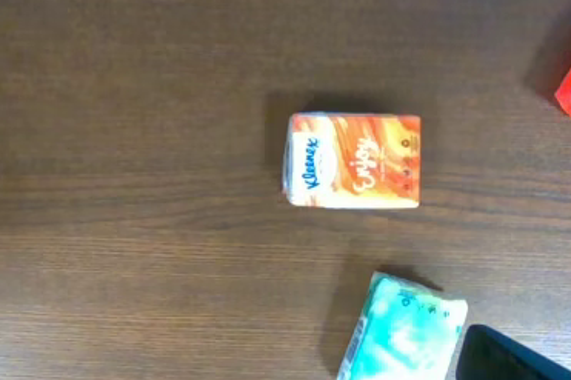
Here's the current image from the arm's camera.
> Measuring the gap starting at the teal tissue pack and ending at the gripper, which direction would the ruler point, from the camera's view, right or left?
left
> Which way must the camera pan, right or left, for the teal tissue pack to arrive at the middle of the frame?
right
